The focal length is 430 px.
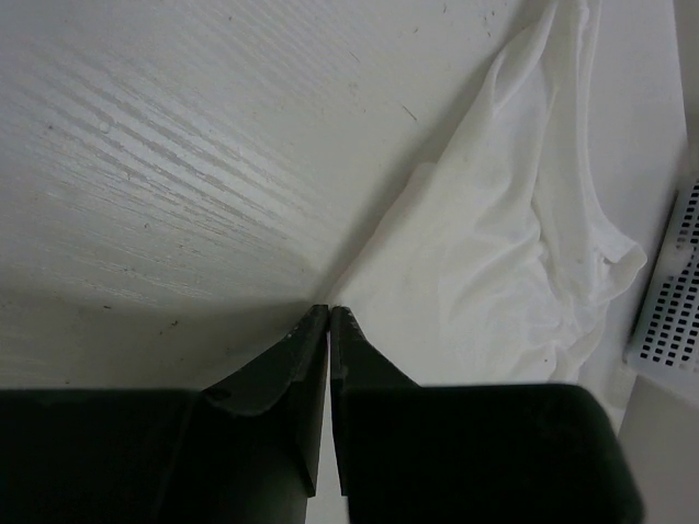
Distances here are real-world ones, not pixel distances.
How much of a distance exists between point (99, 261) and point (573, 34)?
0.261 meters

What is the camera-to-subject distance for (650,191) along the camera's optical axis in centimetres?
47.2

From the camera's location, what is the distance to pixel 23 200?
0.087 meters

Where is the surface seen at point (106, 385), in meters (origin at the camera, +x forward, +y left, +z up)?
(0.106, 0.062, -0.031)

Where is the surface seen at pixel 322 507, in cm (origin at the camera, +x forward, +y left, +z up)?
(9.4, 0.6, -5.5)

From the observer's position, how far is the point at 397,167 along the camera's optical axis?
6.58 inches

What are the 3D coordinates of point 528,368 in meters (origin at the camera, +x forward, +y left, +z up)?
(0.299, -0.125, -0.075)

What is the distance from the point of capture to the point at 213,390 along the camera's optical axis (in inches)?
2.99

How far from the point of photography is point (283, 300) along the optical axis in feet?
0.462

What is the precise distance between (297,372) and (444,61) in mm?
144

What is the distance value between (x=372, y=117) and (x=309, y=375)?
10.1 centimetres

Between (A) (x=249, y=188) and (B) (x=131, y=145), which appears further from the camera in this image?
(A) (x=249, y=188)

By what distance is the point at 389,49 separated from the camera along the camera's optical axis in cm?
15.1

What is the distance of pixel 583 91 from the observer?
0.254 metres

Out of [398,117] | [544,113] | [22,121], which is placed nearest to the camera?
[22,121]

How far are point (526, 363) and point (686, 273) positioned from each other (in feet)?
1.270

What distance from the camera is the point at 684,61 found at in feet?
1.508

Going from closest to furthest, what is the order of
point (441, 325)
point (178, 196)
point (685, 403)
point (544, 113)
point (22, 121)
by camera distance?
point (22, 121), point (178, 196), point (441, 325), point (544, 113), point (685, 403)

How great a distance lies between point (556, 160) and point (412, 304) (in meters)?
0.139

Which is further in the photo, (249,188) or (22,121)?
(249,188)

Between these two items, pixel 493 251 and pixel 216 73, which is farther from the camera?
pixel 493 251

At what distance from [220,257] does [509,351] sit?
8.44 inches

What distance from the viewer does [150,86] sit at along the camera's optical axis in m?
0.100
